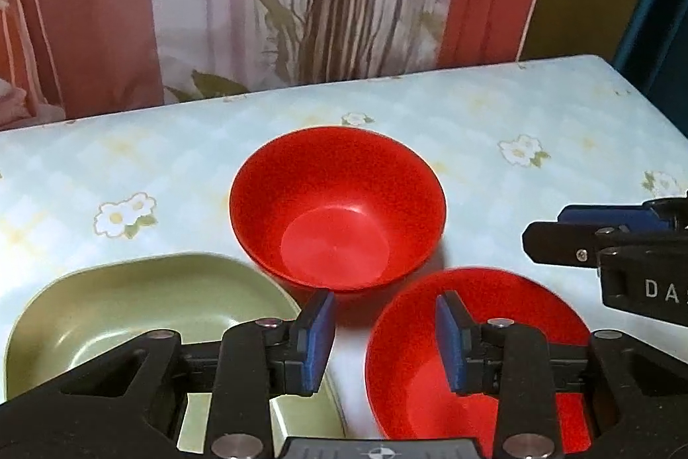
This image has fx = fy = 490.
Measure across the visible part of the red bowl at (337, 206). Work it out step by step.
True span ~ 11.8 cm
Edge pixels: (229, 194), (444, 224)
Span in pixels = sqrt((444 - 229)**2 + (224 - 194)**2) = 217 px
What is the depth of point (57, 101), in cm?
41.8
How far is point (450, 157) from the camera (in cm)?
38.0
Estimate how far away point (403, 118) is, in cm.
41.0
